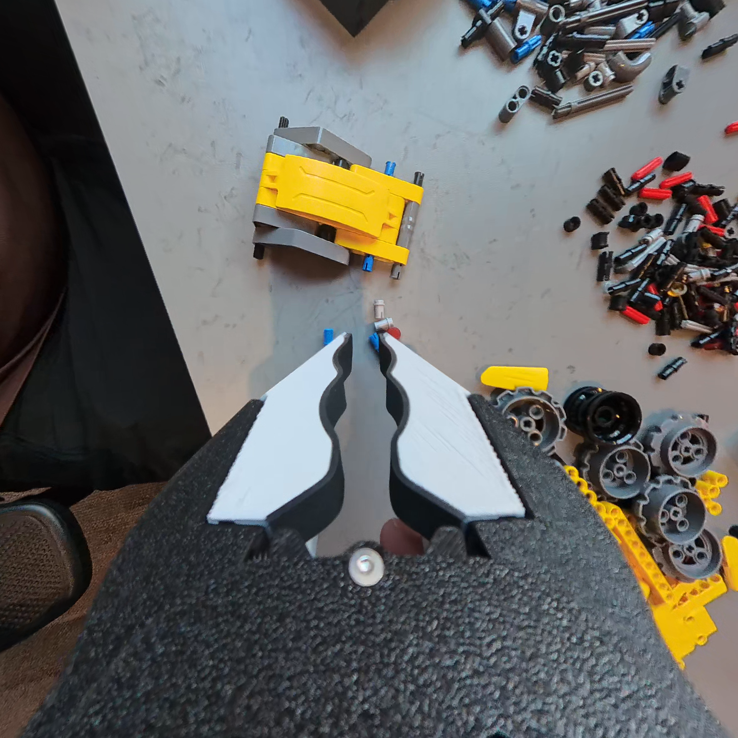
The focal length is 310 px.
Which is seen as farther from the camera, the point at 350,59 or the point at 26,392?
the point at 26,392

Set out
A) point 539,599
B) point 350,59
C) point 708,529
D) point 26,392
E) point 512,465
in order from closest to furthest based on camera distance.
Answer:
point 539,599 < point 512,465 < point 350,59 < point 708,529 < point 26,392

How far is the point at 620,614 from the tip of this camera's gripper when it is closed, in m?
0.12

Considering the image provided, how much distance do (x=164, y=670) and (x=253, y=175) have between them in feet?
0.61

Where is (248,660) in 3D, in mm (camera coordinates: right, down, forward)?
(-16, 39, 42)

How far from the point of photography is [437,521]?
0.07 meters

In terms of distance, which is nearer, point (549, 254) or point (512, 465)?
point (512, 465)

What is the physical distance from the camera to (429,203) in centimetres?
16.8

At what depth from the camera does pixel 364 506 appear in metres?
0.18

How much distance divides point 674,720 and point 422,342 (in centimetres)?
14.9

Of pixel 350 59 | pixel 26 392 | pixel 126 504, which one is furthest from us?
pixel 126 504

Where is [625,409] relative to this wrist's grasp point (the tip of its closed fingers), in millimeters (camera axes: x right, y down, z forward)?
(142, 37, 18)

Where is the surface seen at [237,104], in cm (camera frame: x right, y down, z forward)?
(-6.6, -13.4, 15.7)

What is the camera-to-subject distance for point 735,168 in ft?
0.58

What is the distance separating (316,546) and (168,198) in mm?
206

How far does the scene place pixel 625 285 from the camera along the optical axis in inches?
6.74

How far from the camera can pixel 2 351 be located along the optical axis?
0.716ft

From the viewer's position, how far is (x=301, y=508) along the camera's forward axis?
0.215 ft

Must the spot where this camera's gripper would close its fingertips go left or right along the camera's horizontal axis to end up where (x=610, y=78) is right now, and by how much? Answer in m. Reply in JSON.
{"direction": "right", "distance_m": 0.127}

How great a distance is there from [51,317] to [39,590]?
18.7cm

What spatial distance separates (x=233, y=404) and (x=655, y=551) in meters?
0.26

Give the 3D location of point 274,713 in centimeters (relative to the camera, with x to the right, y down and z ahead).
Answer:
(-1.1, 4.2, 3.8)

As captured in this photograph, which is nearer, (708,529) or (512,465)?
(512,465)

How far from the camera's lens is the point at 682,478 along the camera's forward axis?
175mm

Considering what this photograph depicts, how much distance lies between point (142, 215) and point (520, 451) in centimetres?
20.1

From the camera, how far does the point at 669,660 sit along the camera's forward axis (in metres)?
0.04

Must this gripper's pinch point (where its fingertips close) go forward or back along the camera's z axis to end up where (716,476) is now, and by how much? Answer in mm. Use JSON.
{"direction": "forward", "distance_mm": 34}
